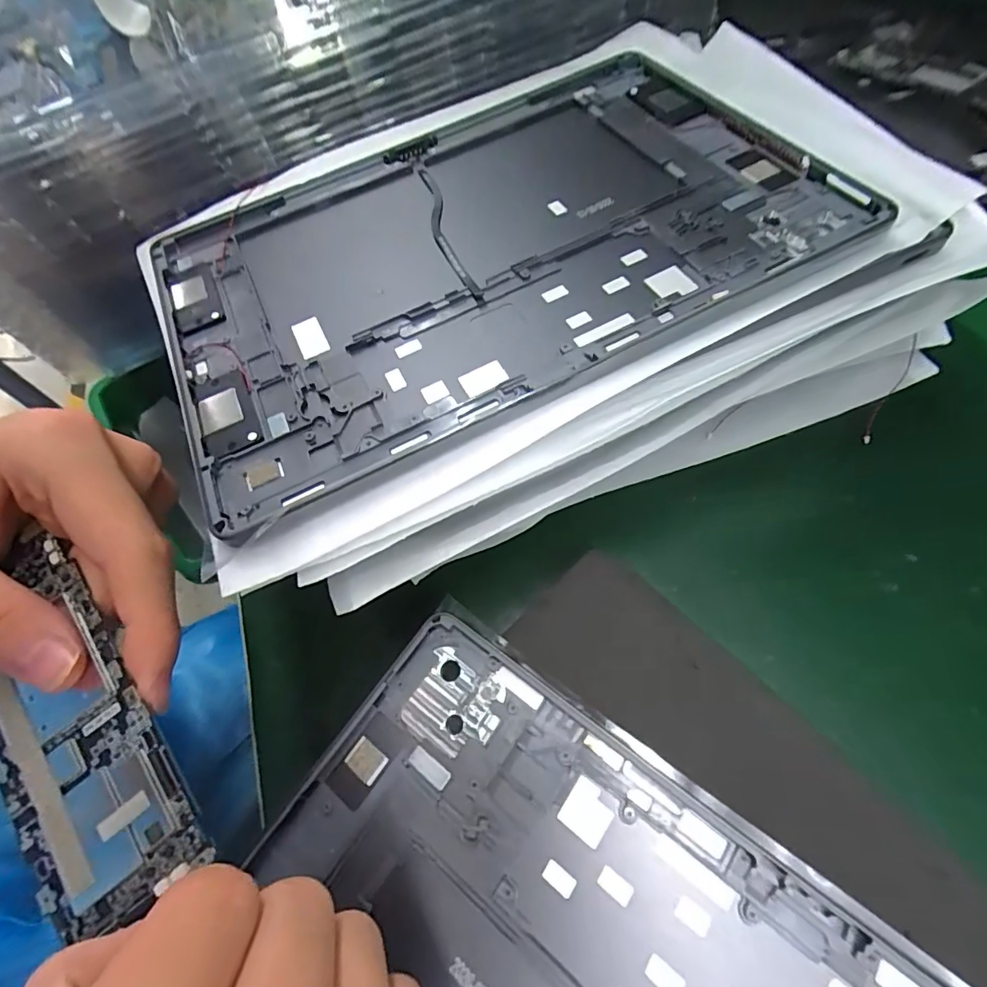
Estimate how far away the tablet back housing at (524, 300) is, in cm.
20.1
